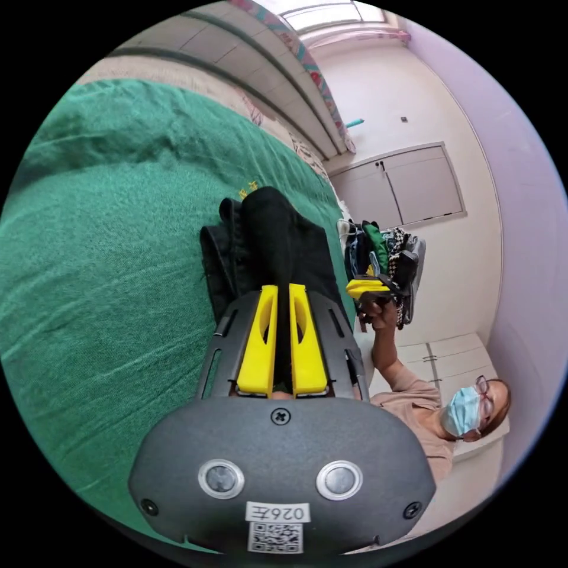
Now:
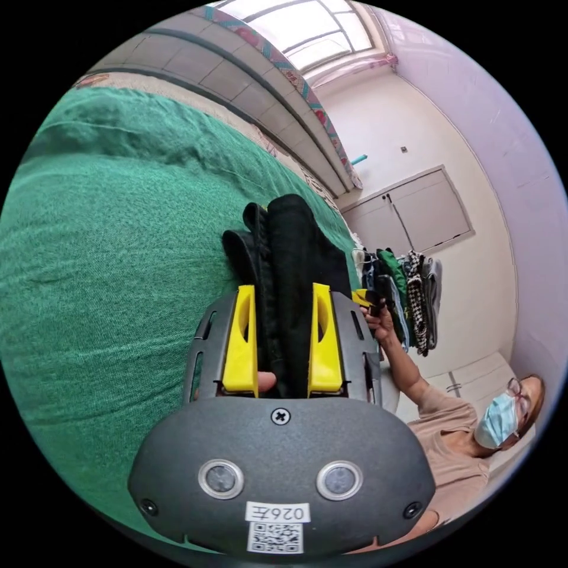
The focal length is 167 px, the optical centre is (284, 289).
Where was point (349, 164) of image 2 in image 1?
[344, 127]
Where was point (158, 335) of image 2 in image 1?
[160, 345]
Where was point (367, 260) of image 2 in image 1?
[352, 232]
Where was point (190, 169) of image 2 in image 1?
[163, 163]
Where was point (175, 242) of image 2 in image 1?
[158, 258]
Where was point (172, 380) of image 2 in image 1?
[176, 375]
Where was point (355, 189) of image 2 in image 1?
[348, 153]
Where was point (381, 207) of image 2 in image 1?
[373, 174]
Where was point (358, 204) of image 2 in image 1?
[349, 168]
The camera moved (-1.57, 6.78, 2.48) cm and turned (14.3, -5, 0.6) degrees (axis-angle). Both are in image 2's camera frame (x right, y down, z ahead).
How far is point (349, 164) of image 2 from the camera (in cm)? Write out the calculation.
In image 1: (344, 127)
Lens distortion: too large to triangulate
Depth by eye ≈ 218.7 cm
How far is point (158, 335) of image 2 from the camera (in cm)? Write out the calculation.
In image 1: (160, 345)
Lens distortion: too large to triangulate
Depth by eye ≈ 13.8 cm
